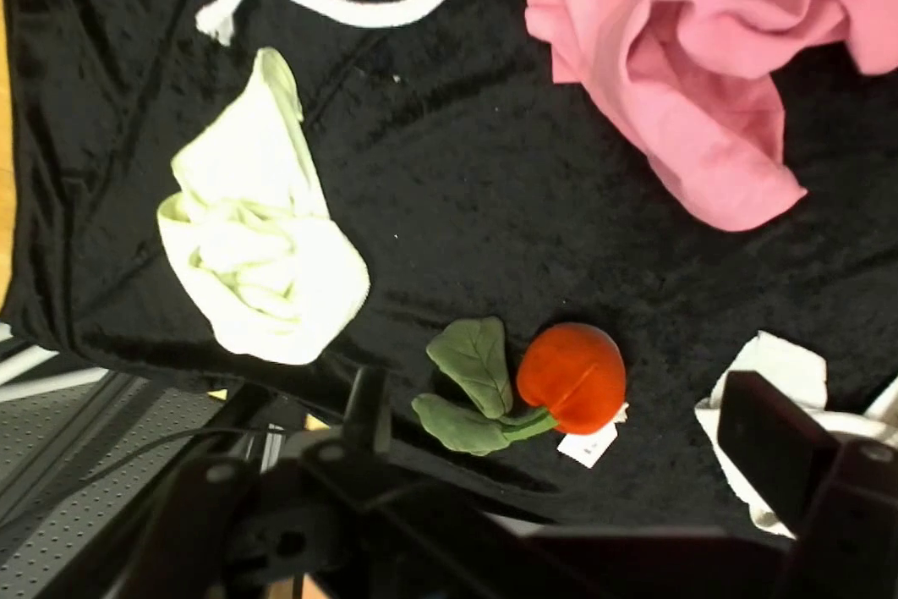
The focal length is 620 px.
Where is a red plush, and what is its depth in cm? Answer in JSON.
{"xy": [570, 376], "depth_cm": 42.7}
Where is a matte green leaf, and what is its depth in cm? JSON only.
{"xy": [465, 350], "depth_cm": 46.6}
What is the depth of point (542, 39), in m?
0.39
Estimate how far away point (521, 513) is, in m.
0.56
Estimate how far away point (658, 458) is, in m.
0.51
